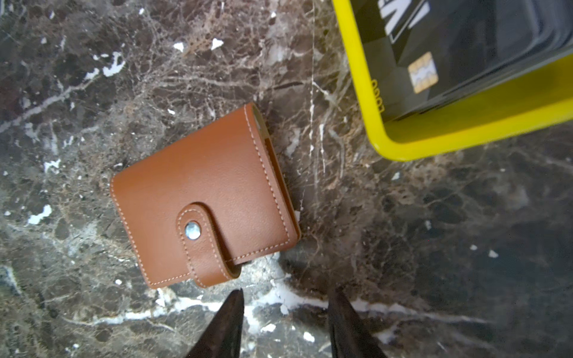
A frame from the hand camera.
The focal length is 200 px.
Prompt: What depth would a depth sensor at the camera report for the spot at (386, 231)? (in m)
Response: Maybe 0.105 m.

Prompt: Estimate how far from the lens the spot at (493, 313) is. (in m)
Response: It's roughly 0.095 m from the lens.

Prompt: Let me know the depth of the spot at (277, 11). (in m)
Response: 0.116 m, roughly.

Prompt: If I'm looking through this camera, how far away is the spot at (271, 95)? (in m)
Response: Around 0.119 m.

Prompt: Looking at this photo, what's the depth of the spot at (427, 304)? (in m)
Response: That's 0.101 m.

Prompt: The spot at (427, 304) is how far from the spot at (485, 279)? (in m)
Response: My estimate is 0.028 m.

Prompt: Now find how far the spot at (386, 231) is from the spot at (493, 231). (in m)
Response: roughly 0.046 m

